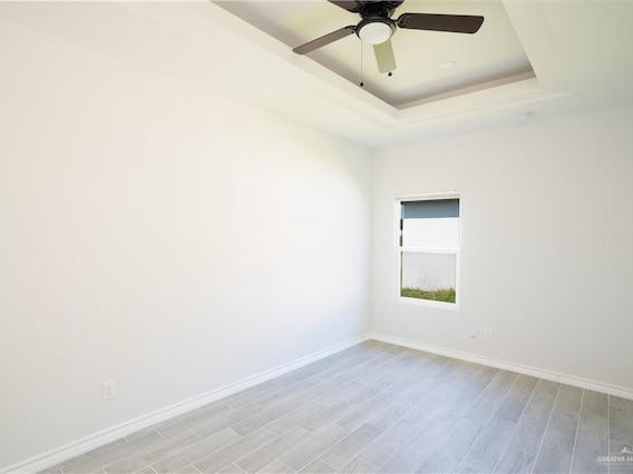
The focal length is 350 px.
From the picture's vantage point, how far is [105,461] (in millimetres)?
2152

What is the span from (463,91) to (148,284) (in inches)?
137

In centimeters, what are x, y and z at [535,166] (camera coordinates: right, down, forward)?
(227, -74, 377)

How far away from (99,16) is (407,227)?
12.9ft

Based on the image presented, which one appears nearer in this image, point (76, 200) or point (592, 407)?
point (76, 200)

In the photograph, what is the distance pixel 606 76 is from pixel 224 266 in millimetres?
3358

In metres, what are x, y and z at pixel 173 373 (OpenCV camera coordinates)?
(-1.12, 1.07, 2.74)

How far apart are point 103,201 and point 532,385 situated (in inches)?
159

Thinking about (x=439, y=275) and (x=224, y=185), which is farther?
(x=439, y=275)

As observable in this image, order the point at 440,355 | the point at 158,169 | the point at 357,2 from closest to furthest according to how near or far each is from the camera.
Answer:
1. the point at 357,2
2. the point at 158,169
3. the point at 440,355

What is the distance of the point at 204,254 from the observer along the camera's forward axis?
9.66 ft

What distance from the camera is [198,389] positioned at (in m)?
2.90

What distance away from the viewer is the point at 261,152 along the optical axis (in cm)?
342

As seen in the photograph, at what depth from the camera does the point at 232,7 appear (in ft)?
7.68

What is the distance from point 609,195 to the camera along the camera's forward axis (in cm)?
339

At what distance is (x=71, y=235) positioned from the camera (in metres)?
2.19

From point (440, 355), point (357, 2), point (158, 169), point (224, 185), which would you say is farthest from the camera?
point (440, 355)

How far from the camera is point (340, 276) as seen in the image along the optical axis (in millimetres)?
4451

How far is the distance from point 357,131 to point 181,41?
92.5 inches

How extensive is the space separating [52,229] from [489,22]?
3207mm

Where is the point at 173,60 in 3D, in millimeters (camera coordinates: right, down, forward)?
(-997, -1227, 2431)

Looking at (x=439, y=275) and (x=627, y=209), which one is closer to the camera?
(x=627, y=209)

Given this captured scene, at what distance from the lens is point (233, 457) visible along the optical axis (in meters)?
2.25
